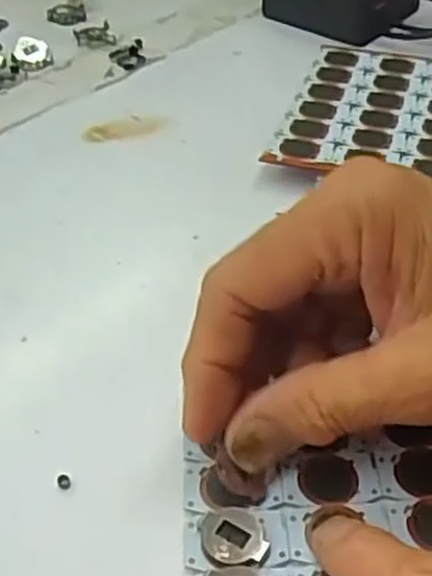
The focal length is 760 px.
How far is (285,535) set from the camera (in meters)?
0.221

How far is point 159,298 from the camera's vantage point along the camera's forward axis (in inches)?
11.97

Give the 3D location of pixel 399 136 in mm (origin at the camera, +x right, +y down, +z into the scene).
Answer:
(86, -70, 352)

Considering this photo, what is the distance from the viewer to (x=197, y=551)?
8.58 inches

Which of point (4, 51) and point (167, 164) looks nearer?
point (167, 164)

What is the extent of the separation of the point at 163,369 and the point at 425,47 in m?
0.272

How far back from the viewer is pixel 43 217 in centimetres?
34.0

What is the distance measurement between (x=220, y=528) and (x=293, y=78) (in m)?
0.254

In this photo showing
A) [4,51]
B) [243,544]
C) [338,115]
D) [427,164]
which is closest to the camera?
[243,544]

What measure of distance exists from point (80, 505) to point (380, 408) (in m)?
0.097

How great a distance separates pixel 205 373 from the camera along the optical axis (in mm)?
220

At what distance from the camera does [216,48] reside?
1.474 feet

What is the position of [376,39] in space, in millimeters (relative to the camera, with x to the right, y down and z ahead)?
(95, -147, 446)

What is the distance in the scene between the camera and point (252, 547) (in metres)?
0.216

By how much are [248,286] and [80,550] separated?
3.59 inches

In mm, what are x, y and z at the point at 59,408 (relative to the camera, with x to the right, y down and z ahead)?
(-53, 41, 262)

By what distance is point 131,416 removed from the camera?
0.261m

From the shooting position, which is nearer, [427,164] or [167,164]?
[427,164]

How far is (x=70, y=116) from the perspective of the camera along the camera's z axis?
401 millimetres

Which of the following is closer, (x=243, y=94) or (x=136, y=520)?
(x=136, y=520)

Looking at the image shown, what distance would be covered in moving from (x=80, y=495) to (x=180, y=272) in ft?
0.350

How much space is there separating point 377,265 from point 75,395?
4.70 inches

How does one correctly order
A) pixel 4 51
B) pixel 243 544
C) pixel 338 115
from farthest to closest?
pixel 4 51
pixel 338 115
pixel 243 544
